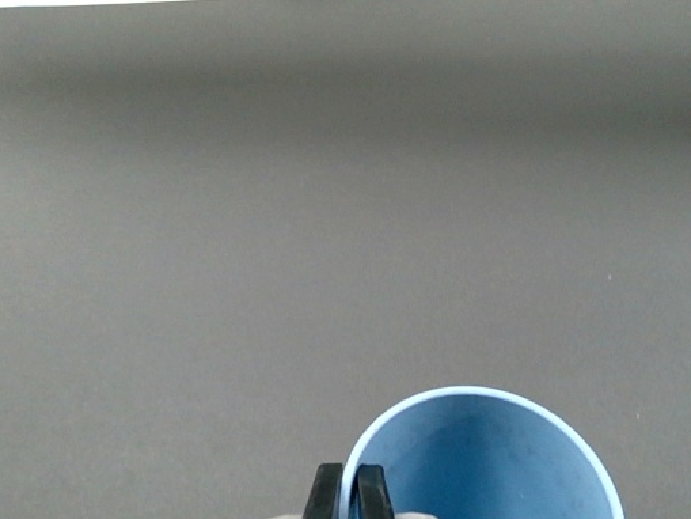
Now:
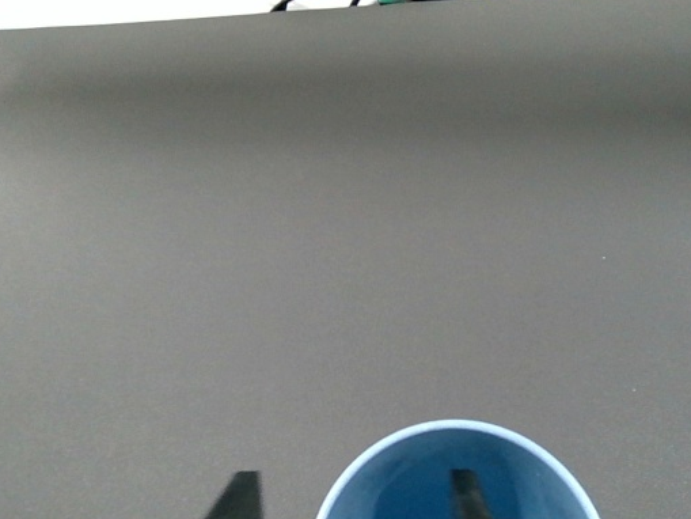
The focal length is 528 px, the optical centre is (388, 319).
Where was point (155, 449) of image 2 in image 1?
[164, 476]
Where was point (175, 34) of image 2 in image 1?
[163, 19]
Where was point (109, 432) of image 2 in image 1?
[117, 459]
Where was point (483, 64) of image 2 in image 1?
[487, 61]
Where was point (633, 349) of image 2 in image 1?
[637, 373]
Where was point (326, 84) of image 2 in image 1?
[325, 81]
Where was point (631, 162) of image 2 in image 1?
[637, 173]
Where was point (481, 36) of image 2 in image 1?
[484, 28]
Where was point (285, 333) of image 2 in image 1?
[291, 354]
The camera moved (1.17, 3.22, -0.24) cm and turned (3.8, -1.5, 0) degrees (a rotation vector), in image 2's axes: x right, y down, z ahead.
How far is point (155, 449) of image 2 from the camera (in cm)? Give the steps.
Same point in image 1: (164, 476)
Lens distortion: small
With the camera's turn undone = (164, 476) rotated by (-3.8, 1.5, 0) degrees = (175, 513)
Disparity in y = 513 - 449 = 64 px
Pixels from centre = 513 - 319 = 194 px
Depth = (focal length × move down - pixels from centre × move ahead) / disparity = (528 × 3.22 - 194 × (-0.24)) / 64 = (1700.16 - (-46.56)) / 64 = 1746.72 / 64 = 27.3 cm
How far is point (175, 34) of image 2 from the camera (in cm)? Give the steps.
Same point in image 1: (163, 19)
Lens distortion: small
With the camera's turn undone = (163, 19) rotated by (-3.8, 1.5, 0) degrees = (186, 67)
Disparity in y = 67 - 34 = 33 px
Pixels from centre = 67 - 319 = -252 px
Depth = (focal length × move down - pixels from centre × move ahead) / disparity = (528 × 3.22 - (-252) × (-0.24)) / 33 = (1700.16 - 60.48) / 33 = 1639.68 / 33 = 49.7 cm
